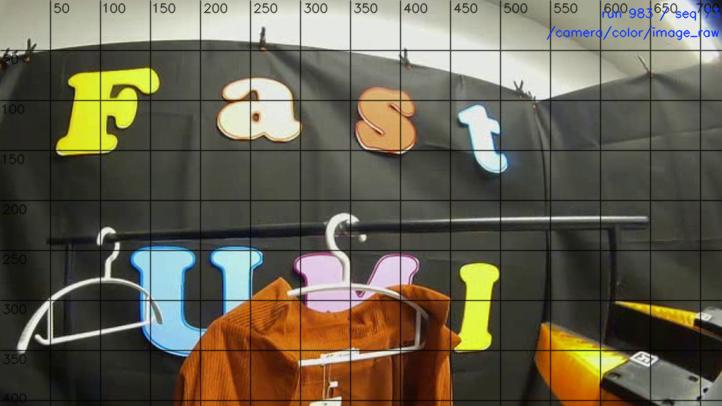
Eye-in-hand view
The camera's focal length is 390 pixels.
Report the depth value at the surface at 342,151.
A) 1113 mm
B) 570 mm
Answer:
A
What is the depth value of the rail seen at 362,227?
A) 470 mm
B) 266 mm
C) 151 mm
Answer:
A
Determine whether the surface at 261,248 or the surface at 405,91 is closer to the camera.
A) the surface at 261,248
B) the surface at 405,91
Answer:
A
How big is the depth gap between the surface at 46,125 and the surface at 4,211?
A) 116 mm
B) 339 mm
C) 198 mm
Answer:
A
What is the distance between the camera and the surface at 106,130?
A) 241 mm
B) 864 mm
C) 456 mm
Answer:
B
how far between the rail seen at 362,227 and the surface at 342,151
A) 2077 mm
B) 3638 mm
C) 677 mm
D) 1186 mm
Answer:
C
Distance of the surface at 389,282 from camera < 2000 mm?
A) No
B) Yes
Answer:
B
